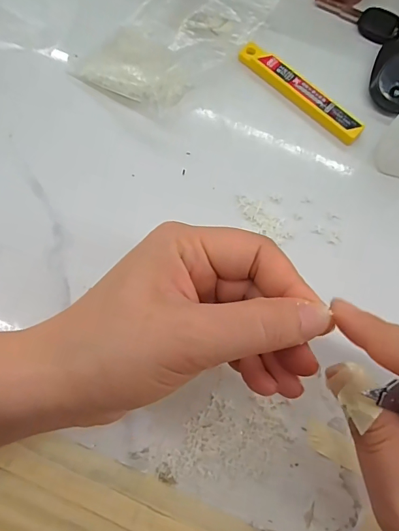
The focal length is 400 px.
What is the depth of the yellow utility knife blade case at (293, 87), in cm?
28.0
